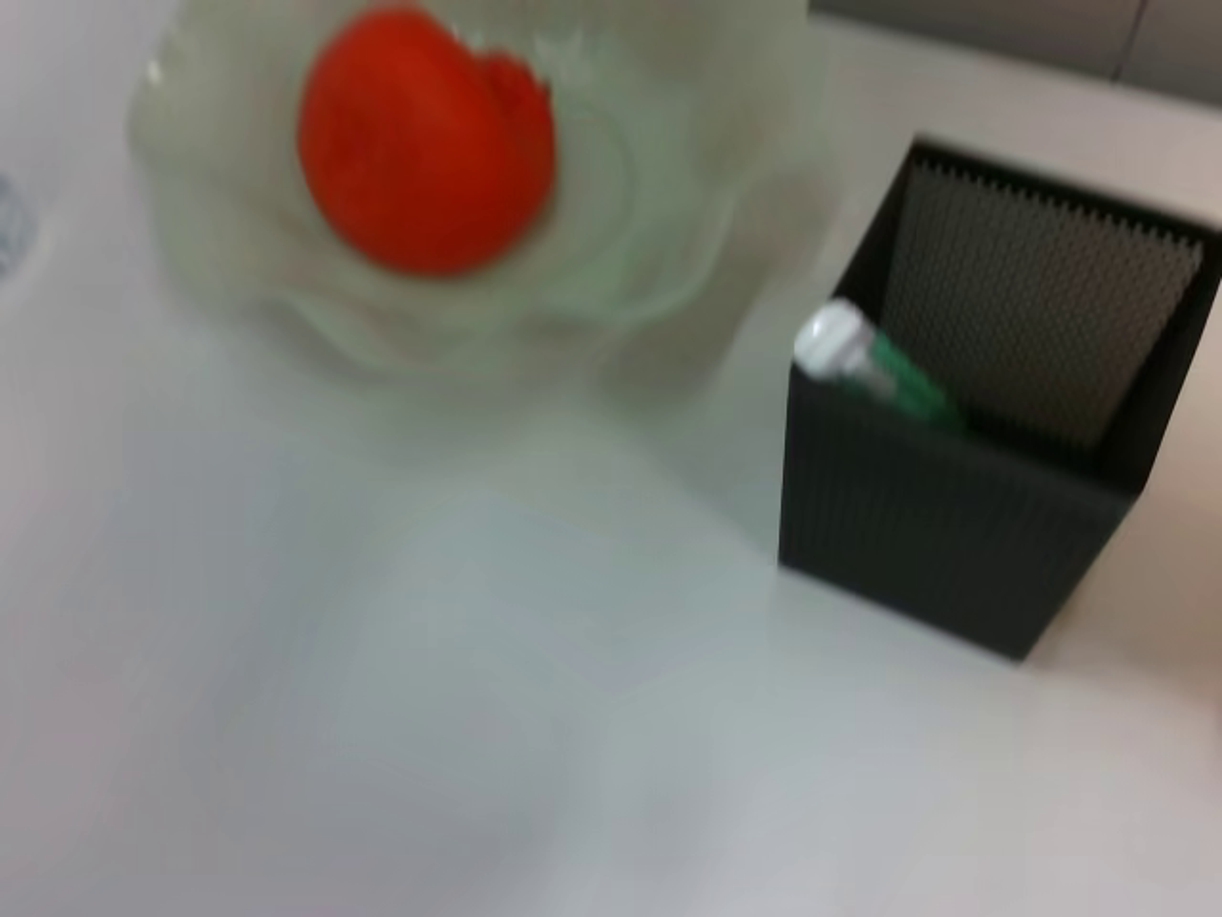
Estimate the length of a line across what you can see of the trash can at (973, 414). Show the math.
Real span ≈ 11.9 cm
Opposite edges: (896, 610), (1066, 184)
Span in the image = √((1066 - 896)² + (610 - 184)²) = 459 px
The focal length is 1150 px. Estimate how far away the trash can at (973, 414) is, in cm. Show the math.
Distance from the camera = focal length × real span / span in the image = 1150 × 11.9 / 459 = 29.8 cm
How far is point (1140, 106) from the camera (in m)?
0.401
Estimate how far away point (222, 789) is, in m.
0.320
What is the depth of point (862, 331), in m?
0.242
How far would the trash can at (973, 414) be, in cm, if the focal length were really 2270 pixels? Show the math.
Distance from the camera = focal length × real span / span in the image = 2270 × 11.9 / 459 = 58.9 cm
